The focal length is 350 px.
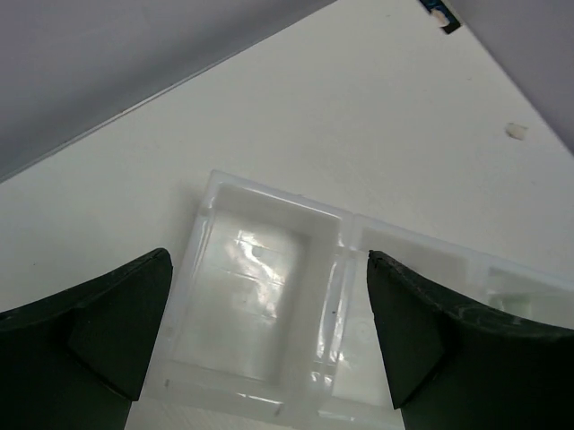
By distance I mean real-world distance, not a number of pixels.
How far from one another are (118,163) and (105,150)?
0.018m

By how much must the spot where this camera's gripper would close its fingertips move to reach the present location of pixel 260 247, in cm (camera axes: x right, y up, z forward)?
(-1.4, -1.2, 19.3)

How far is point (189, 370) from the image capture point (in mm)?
286

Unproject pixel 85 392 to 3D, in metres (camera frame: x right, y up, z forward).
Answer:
(-0.048, -0.043, 0.086)

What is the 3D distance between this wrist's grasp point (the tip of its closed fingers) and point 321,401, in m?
0.164

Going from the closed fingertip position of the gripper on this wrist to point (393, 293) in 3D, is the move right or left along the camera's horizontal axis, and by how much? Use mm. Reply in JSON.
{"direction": "right", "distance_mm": 42}

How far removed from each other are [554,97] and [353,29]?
277 mm

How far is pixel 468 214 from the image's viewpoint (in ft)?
1.331

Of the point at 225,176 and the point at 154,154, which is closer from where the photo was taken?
the point at 225,176

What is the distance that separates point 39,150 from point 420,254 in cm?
37.8

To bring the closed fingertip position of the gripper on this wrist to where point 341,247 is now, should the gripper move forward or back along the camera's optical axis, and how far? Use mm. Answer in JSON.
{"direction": "forward", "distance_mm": 131}

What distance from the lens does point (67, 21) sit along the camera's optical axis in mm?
262

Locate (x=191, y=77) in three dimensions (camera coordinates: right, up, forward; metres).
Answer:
(-0.095, 0.151, 0.375)

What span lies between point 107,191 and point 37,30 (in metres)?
0.135

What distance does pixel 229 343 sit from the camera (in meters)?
0.318

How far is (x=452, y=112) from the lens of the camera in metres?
0.433

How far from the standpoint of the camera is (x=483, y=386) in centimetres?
6.3

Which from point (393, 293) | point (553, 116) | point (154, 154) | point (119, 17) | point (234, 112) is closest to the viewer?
point (393, 293)

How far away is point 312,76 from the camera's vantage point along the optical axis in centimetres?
40.2

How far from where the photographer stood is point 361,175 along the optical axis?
0.387 m

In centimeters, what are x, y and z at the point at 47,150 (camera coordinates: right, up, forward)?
(-22.4, 6.5, 33.7)

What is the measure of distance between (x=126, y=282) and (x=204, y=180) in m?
0.250

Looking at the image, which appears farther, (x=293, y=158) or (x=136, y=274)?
(x=293, y=158)

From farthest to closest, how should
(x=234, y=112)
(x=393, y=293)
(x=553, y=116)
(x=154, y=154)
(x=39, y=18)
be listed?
(x=553, y=116) > (x=234, y=112) > (x=154, y=154) > (x=39, y=18) > (x=393, y=293)

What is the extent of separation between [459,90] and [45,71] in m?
0.451

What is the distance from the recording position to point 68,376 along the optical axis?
79mm

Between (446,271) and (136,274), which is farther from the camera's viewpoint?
(446,271)
